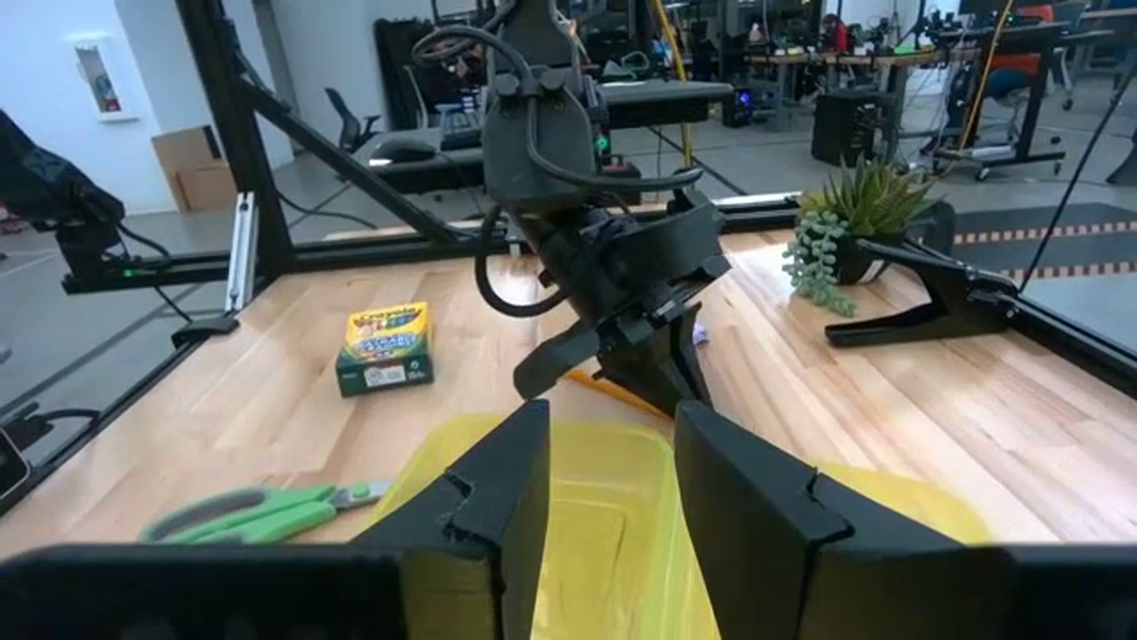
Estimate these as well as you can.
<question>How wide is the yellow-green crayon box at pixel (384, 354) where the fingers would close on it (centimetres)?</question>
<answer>7.1</answer>
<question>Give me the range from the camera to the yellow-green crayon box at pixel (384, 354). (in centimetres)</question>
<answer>44.5</answer>
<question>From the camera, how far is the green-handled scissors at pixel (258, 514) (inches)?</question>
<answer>12.8</answer>
